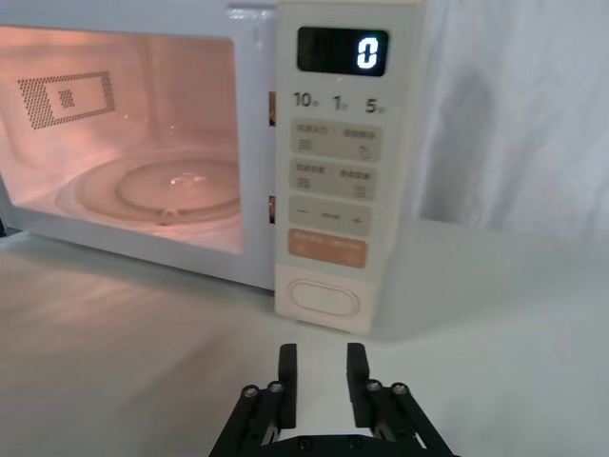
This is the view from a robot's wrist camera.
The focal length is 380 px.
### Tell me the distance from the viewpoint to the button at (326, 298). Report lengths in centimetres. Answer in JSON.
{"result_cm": 29.5}

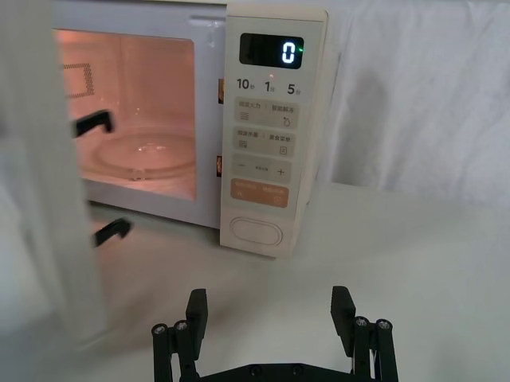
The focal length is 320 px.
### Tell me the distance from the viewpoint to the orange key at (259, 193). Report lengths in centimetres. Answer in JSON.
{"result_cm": 31.3}

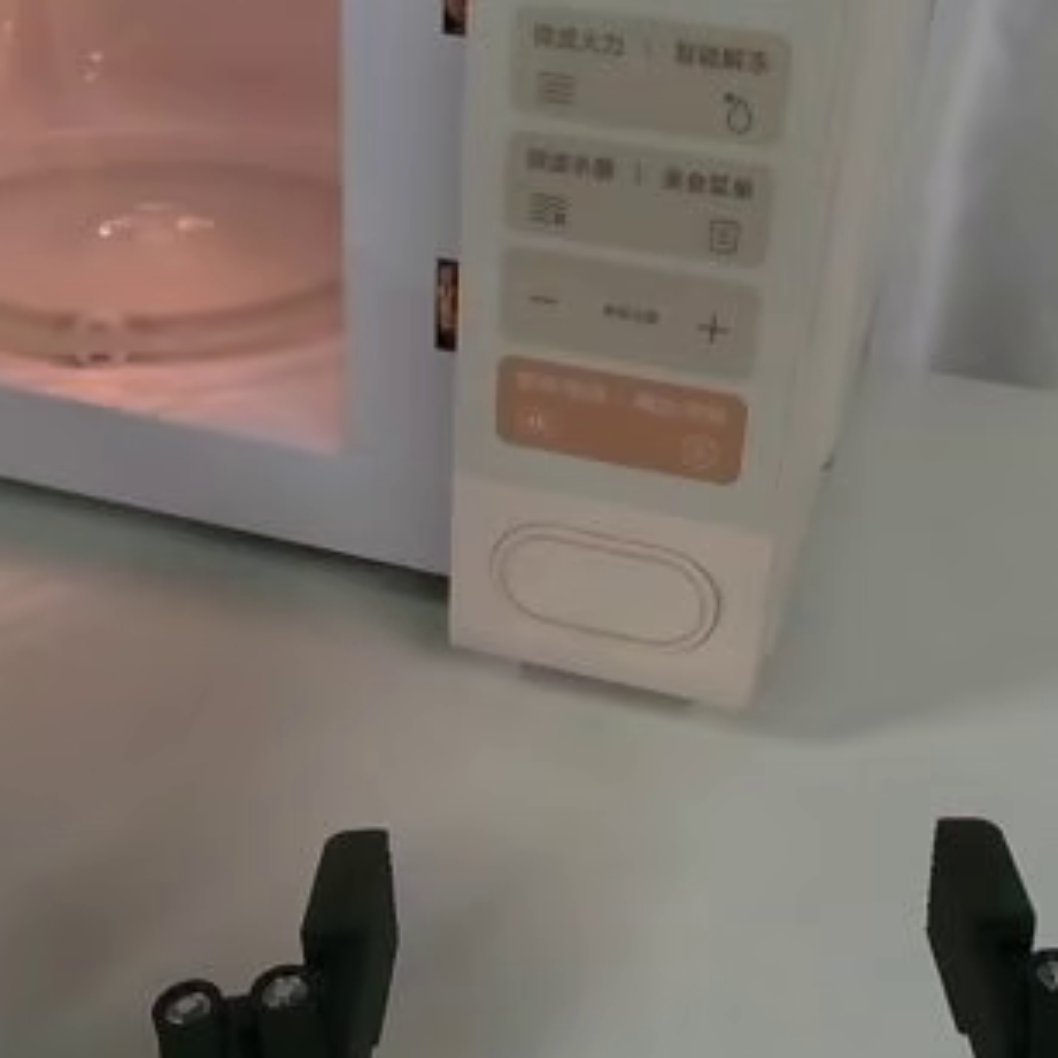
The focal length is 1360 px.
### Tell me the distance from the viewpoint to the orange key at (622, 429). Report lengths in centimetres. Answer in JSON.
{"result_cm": 31.5}

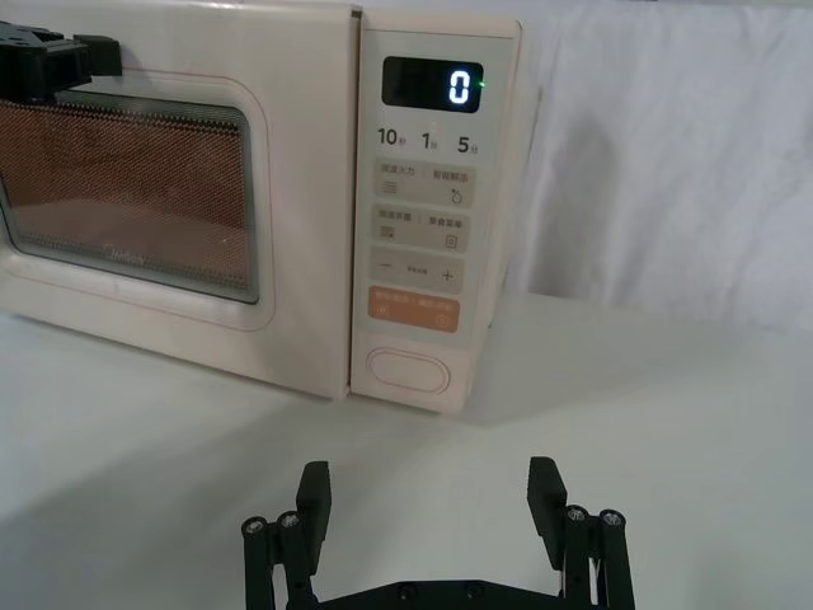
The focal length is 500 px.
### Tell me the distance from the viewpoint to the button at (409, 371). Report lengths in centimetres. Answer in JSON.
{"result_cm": 33.7}

